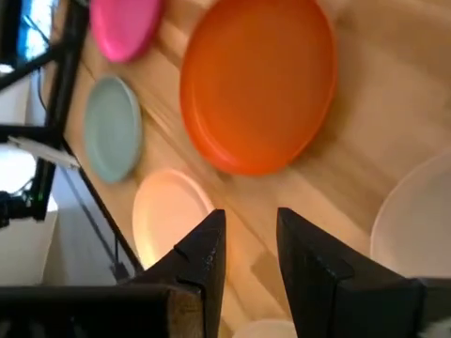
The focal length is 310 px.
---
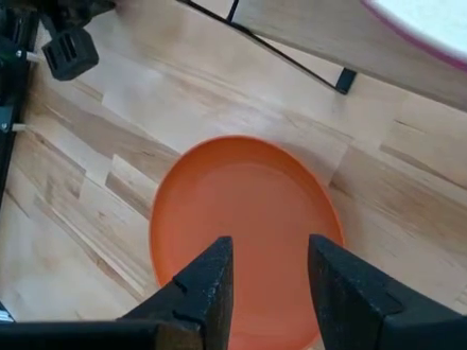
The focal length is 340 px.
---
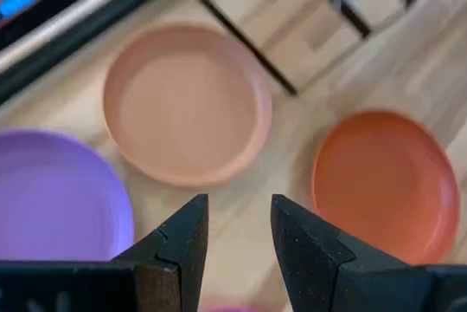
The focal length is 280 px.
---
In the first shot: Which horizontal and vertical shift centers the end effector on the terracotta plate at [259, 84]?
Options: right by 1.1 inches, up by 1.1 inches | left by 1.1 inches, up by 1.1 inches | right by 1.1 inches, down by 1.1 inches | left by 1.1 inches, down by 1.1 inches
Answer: right by 1.1 inches, up by 1.1 inches
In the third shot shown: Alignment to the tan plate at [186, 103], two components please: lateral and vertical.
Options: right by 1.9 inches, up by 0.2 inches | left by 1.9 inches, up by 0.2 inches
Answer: left by 1.9 inches, up by 0.2 inches
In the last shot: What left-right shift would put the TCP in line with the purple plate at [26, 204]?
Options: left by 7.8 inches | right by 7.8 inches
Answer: left by 7.8 inches
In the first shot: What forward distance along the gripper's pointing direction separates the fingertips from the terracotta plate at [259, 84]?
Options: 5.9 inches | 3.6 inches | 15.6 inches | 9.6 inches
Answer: 9.6 inches
